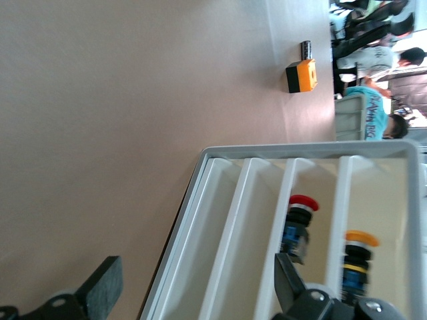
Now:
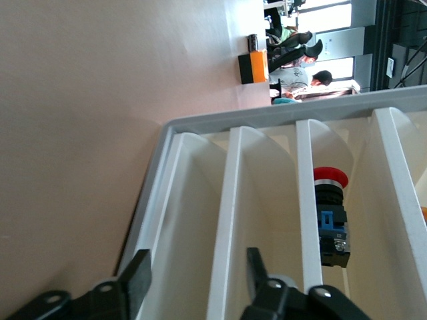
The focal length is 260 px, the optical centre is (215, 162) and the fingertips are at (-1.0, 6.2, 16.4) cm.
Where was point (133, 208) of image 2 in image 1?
[174, 219]
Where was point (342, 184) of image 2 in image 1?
[313, 208]
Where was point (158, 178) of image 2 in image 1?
[195, 190]
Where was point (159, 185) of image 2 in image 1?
[193, 199]
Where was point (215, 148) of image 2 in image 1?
[237, 168]
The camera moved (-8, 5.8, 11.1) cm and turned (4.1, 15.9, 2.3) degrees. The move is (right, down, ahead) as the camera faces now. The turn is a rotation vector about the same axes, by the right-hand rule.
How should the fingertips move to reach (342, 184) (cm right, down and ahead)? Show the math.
Same point in image 1: (313, 208)
Lens distortion: small
Without the rotation = (313, 208) rotated by (-4.1, -15.9, -2.3) degrees = (239, 222)
Shift in x = 239 − 342 = -103 px
Pixels from centre = 239 − 215 = 24 px
Depth = (focal length × move right − pixels from centre × move ahead) ÷ shift = (260 × (-8) − 24 × 11.1) ÷ (-103) = (-2080 − 266.4) ÷ (-103) = -2346.4 ÷ (-103) = 22.8 cm
Right of the camera ≈ 11.3 cm
Down from the camera ≈ 1.9 cm
Offset = (right, down, depth) − fingertips = (11.3, 1.9, 22.8) − (-1.0, 6.2, 16.4) = (12.3, -4.3, 6.4) cm
Is that point where the fingertips would close? no
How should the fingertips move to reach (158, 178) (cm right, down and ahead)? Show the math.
Same point in image 1: (195, 190)
Lens distortion: small
Without the rotation = (195, 190) rotated by (-4.1, -15.9, -2.3) degrees = (120, 214)
Shift in x = 120 − 158 = -38 px
Pixels from centre = 120 − 215 = -95 px
Depth = (focal length × move right − pixels from centre × move ahead) ÷ shift = (260 × (-8) − (-95) × 11.1) ÷ (-38) = (-2080 − (-1054.5)) ÷ (-38) = -1025.5 ÷ (-38) = 27.0 cm
Right of the camera = (x − centre x) × depth ÷ focal length = (158 − 215) × 27.0 ÷ 260 = -5.9 cm
Down from the camera = (y − centre y) × depth ÷ focal length = (178 − 162) × 27.0 ÷ 260 = 1.7 cm
Offset = (right, down, depth) − fingertips = (-5.9, 1.7, 27.0) − (-1.0, 6.2, 16.4) = (-4.9, -4.5, 10.6) cm
Is that point where the fingertips would close? no
